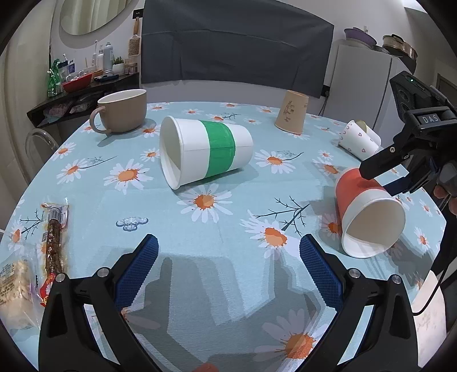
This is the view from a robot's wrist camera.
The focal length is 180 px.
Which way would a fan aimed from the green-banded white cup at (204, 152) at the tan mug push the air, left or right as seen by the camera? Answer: left
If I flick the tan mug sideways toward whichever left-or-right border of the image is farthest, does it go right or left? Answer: right
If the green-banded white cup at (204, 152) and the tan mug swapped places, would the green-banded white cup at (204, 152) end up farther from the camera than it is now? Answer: yes
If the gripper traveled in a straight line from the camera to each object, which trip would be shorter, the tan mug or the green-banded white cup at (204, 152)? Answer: the green-banded white cup
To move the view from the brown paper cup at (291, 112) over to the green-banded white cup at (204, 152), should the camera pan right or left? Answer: left
